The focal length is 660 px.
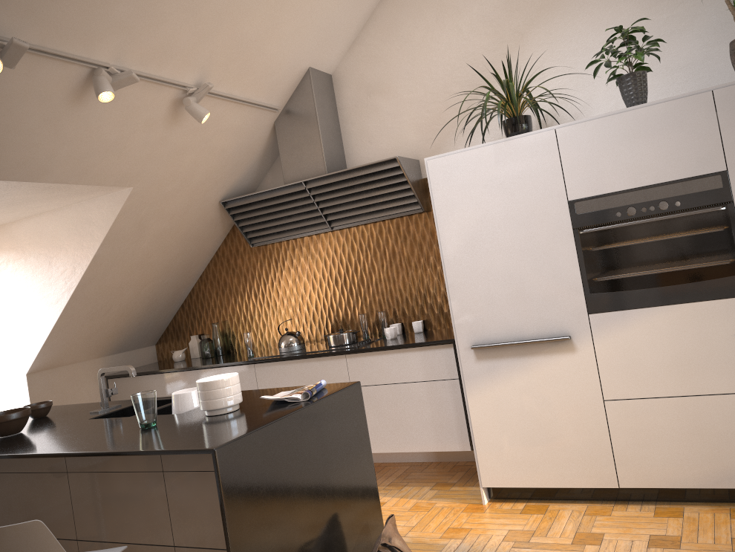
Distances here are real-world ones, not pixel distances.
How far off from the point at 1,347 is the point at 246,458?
3540mm

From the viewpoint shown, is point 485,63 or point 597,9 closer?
point 597,9

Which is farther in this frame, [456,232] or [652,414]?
[456,232]

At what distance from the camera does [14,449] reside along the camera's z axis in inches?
110

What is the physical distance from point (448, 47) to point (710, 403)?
275 cm

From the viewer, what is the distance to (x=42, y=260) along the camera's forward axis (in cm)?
468

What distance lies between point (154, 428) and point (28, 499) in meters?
0.98

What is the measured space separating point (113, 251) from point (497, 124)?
109 inches

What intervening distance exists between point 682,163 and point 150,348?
15.0 feet

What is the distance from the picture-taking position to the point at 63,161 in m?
3.64

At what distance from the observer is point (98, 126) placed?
3.64m

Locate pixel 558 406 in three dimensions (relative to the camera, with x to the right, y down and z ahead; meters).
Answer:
(1.02, 0.69, 3.53)

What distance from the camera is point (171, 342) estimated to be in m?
5.86

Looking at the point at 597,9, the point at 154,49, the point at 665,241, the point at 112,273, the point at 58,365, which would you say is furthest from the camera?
the point at 58,365

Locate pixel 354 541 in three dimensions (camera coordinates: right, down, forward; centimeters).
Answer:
(-5, 111, 281)

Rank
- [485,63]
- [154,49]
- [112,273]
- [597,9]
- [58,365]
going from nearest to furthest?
[154,49], [597,9], [485,63], [112,273], [58,365]

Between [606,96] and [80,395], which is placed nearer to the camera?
[606,96]

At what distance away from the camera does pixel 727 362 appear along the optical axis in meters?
3.15

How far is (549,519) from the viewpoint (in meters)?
3.43

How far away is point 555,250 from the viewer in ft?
11.4

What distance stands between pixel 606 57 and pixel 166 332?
4.19 metres

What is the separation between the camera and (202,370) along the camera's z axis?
16.2 feet

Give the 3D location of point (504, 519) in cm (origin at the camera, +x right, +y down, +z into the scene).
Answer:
(72, 128, 353)
